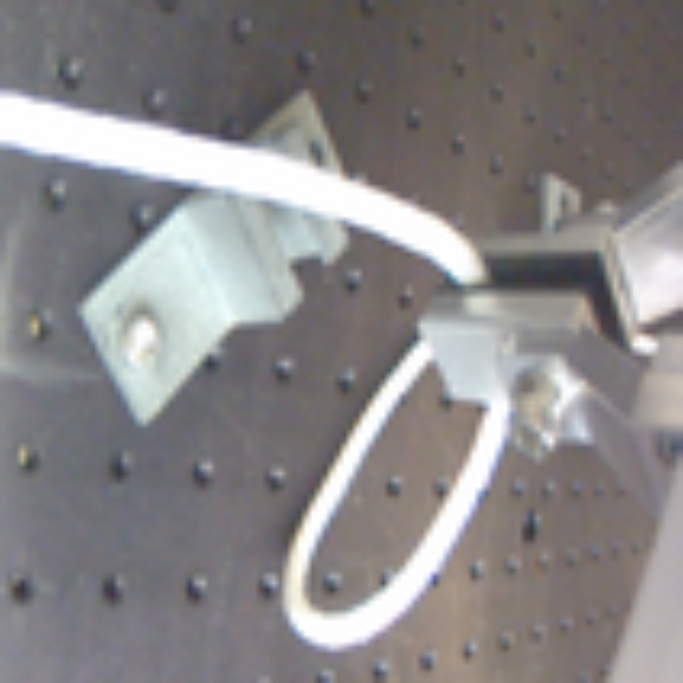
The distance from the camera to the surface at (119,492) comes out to 168 millimeters.
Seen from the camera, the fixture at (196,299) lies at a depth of 182 millimeters.
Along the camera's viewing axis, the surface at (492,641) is 269 millimeters out.
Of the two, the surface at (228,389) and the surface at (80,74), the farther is the surface at (228,389).
